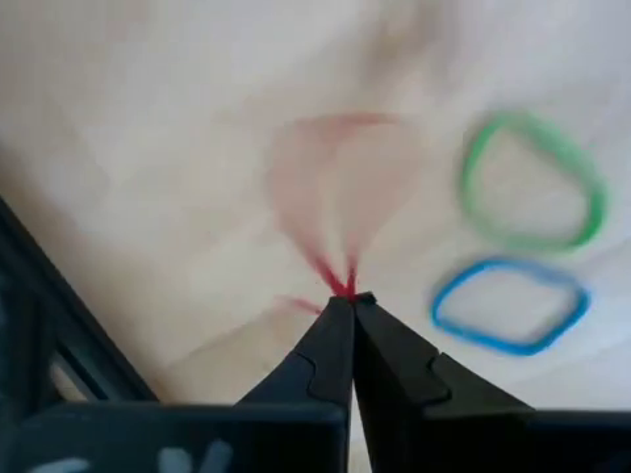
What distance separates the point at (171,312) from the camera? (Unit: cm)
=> The z-distance from the camera to the point at (171,312) is 23.0 cm.
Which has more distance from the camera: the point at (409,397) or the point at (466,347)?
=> Comparing how far the point at (466,347) and the point at (409,397) are from the camera, the farther is the point at (466,347).
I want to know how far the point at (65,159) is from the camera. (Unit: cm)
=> The distance from the camera to the point at (65,159) is 20.9 cm.
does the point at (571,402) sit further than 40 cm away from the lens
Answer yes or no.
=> no
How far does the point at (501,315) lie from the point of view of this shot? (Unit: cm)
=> The point at (501,315) is at a depth of 21.4 cm.
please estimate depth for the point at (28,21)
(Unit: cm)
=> The distance from the camera to the point at (28,21) comes out to 19.2 cm.
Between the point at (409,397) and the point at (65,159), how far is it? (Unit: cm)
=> From the point at (65,159) to the point at (409,397) it is 21.3 cm.
